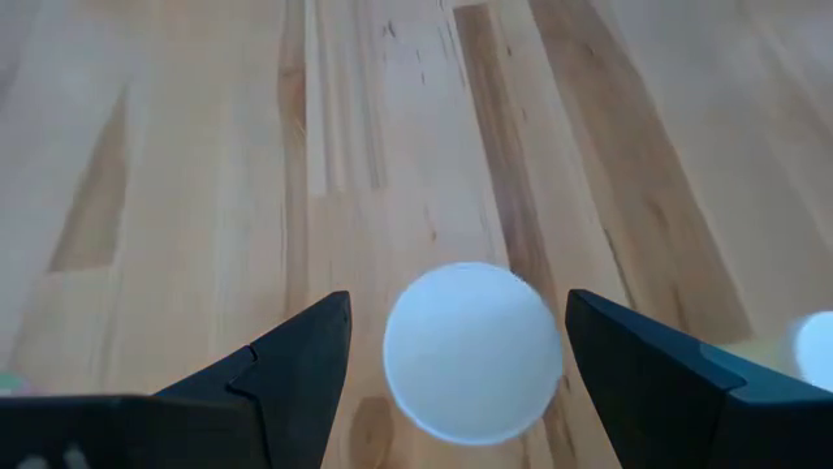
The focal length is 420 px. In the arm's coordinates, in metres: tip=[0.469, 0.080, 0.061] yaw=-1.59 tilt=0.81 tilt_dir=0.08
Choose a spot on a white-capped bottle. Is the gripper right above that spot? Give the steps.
White-capped bottle: pixel (471, 352)
Where the gripper would land: (466, 307)
Gap right in the picture: about 0.000 m
Gap up in the picture: about -0.011 m
Picture right, in the arm's axes = (cos(yaw), sin(yaw)) = (cos(-1.59), sin(-1.59)) = (-0.019, -1.000)
Picture up, in the arm's axes = (-sin(yaw), cos(yaw)) = (1.000, -0.019)
Move = gap right * picture right + gap up * picture up = 0.000 * (-0.019, -1.000) + (-0.011) * (1.000, -0.019) = (-0.011, 0.000) m
Target = tip + move = (0.469, 0.080) + (-0.011, 0.000) = (0.458, 0.080) m
Length of the move = sqrt((-0.011)^2 + 0.000^2) = 0.011 m
Lined up (within 0.02 m)? 0.011 < 0.02, so yes
